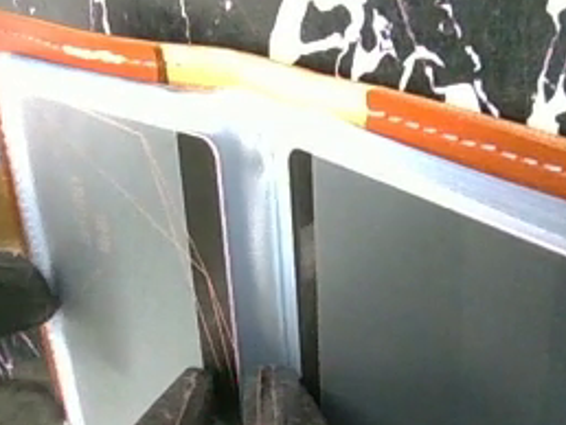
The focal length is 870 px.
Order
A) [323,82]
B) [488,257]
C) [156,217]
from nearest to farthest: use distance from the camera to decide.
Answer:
[488,257]
[323,82]
[156,217]

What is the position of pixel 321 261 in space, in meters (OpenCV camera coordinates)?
(0.005, 0.007, 0.122)

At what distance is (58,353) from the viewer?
191mm

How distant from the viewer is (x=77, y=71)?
147 millimetres

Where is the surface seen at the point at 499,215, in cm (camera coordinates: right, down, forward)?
(2.3, 0.0, 9.3)

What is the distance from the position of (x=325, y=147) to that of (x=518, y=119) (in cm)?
2.6

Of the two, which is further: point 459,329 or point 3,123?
point 3,123

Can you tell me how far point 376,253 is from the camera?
0.365 ft

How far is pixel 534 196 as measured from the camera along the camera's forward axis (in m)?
0.091

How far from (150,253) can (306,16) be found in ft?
0.164

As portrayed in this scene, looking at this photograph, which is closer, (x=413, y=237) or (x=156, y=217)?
(x=413, y=237)

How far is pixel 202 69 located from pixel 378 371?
0.173 ft

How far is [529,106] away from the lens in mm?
98

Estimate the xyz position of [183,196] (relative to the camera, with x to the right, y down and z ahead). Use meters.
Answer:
(-0.016, -0.002, 0.136)

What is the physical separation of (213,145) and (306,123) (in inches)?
0.64

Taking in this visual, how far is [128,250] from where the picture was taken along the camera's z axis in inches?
6.03

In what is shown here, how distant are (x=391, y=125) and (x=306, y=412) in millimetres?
40

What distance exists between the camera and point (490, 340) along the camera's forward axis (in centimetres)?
9.9

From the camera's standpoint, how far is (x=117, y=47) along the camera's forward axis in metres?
0.143

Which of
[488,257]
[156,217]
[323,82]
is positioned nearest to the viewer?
[488,257]

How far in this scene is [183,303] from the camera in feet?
0.480

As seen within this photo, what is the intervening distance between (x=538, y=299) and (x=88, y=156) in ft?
0.290

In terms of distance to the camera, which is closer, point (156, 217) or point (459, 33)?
point (459, 33)
